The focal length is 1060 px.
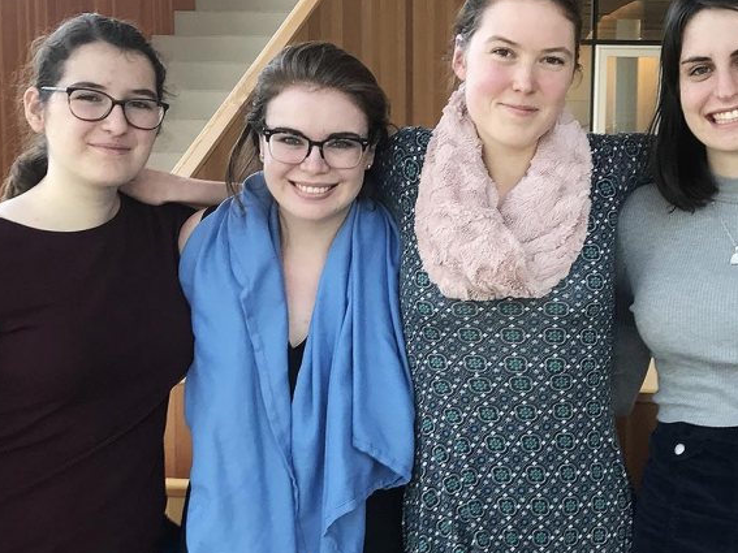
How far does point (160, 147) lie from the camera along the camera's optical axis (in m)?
5.98

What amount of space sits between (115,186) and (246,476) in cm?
52

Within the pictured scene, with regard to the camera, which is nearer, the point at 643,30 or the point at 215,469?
the point at 215,469

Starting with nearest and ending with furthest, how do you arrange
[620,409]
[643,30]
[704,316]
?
[704,316]
[620,409]
[643,30]

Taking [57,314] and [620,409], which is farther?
[620,409]

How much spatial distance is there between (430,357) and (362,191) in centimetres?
35

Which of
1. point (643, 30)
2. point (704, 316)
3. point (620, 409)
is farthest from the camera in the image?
point (643, 30)

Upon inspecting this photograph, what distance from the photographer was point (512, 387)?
1613 millimetres

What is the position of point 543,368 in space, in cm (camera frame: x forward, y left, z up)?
(162, -27, -14)

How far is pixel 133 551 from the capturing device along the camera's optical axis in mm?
1681

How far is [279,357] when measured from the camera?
172 cm

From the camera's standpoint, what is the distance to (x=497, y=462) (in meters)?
1.62

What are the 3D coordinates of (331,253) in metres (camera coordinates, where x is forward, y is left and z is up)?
(1.78, 0.06, 0.04)

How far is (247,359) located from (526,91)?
616 millimetres

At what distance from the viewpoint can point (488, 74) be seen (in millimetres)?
1706

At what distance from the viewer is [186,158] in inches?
139

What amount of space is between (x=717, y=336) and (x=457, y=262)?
0.42m

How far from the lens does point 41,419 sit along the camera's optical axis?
1626 millimetres

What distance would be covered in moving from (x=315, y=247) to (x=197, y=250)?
0.65ft

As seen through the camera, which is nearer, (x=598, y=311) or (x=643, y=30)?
(x=598, y=311)

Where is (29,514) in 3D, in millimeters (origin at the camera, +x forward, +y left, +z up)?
(1624, 514, -362)

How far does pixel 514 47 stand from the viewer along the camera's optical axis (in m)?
1.70

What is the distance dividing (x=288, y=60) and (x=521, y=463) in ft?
2.50
